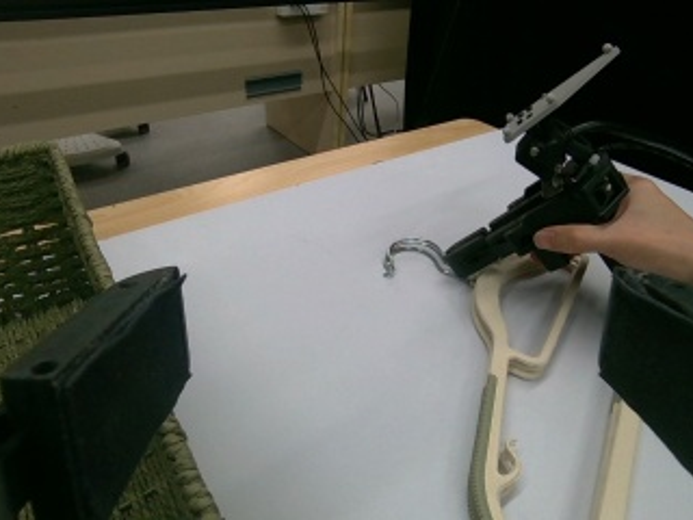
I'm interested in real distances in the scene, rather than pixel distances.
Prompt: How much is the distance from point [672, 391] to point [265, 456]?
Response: Roughly 223 millimeters in a straight line.

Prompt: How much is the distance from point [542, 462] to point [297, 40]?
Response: Roughly 1524 millimeters in a straight line.

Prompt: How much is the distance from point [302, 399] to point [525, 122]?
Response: Roughly 241 millimeters in a straight line.

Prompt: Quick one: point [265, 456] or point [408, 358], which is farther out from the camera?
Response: Point [408, 358] is the more distant one.

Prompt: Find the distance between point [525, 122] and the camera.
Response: About 329 millimeters.

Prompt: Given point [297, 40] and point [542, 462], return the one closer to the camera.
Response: Point [542, 462] is nearer the lens.

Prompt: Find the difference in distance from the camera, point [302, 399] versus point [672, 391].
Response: Point [302, 399] is farther by 212 millimeters.

